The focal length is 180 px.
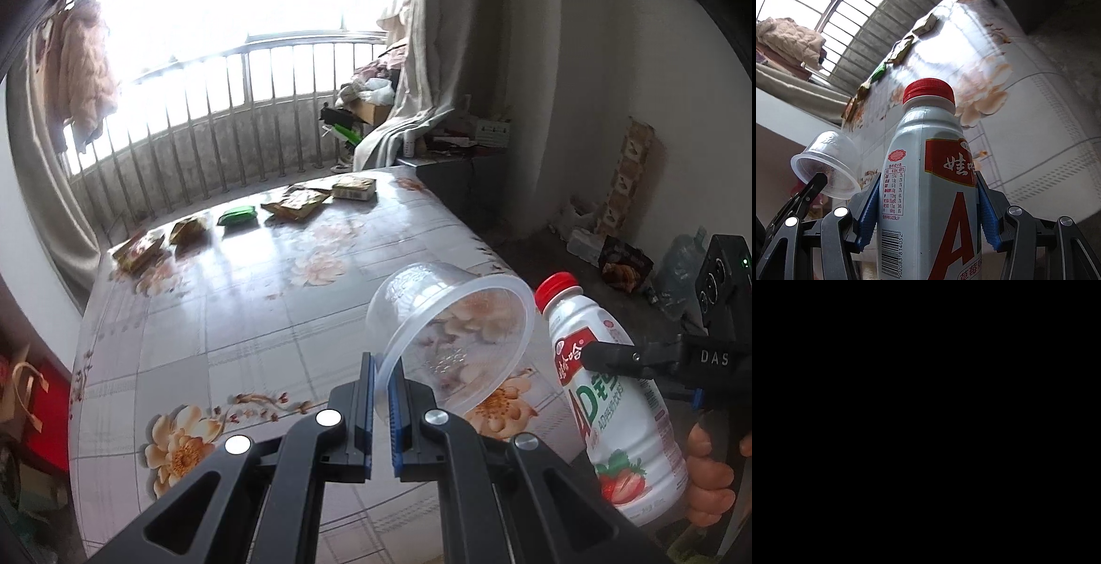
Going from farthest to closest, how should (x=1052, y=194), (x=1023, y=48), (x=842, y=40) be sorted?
1. (x=842, y=40)
2. (x=1023, y=48)
3. (x=1052, y=194)

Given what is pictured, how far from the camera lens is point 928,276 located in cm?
6.3

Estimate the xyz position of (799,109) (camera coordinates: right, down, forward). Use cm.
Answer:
(-98.5, -21.9, 111.2)

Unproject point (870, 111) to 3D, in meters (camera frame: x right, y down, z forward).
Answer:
(-0.160, -0.078, 0.484)

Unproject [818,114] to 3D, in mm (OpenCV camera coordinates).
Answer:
(-887, -193, 1264)

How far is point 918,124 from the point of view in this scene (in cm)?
10.3

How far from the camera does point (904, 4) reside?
1.588 m

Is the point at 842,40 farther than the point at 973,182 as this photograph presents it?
Yes

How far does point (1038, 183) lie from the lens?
0.127m

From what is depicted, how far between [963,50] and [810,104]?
1361 millimetres

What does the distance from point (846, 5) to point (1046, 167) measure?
2.238 m

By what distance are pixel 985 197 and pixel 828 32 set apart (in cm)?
236.0

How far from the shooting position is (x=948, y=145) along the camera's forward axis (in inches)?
3.76

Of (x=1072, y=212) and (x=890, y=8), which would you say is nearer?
(x=1072, y=212)

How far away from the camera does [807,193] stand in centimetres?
16.4

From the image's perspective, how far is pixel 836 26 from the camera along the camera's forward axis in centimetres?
161.4

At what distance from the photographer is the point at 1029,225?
0.211ft

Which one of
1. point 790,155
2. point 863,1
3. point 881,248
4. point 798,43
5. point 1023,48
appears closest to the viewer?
point 881,248

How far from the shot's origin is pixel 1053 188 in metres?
0.116

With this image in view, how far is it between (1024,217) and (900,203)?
2.33 inches

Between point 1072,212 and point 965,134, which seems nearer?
point 1072,212

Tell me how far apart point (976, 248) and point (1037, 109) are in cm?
13.6

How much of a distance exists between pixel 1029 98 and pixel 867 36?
220.5 cm
